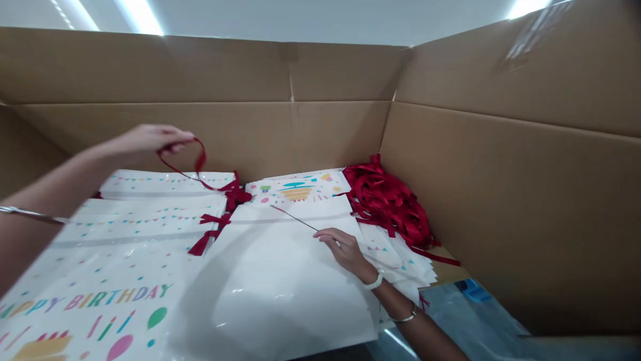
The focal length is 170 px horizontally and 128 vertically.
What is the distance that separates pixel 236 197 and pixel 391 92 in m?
0.72

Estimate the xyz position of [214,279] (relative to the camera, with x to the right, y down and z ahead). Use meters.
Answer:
(-0.235, 0.293, 0.378)

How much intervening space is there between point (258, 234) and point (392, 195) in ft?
1.52

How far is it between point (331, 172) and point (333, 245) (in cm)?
50.6

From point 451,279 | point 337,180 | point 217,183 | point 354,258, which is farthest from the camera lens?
point 337,180

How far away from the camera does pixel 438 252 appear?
0.48m

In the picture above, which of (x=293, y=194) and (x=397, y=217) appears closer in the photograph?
(x=397, y=217)

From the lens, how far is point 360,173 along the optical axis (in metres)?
0.67

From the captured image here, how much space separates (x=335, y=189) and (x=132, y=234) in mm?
647

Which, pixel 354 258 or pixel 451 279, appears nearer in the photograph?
pixel 354 258

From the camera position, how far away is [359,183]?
64.5 centimetres

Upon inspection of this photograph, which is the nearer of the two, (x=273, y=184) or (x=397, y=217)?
(x=397, y=217)

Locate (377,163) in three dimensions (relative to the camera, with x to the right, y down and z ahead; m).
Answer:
(0.260, -0.101, 0.753)

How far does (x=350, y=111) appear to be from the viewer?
0.59m

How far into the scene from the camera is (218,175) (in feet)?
2.06

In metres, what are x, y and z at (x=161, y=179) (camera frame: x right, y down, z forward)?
(-0.568, -0.002, 0.603)

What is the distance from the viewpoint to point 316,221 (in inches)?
20.16

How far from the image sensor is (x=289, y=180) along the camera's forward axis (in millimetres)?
758

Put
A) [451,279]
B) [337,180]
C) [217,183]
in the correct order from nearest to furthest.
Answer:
[451,279]
[217,183]
[337,180]

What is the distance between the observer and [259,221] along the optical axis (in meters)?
0.53

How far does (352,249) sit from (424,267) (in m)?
0.27

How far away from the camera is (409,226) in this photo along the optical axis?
0.48 meters

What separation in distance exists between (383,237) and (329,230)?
0.773 ft
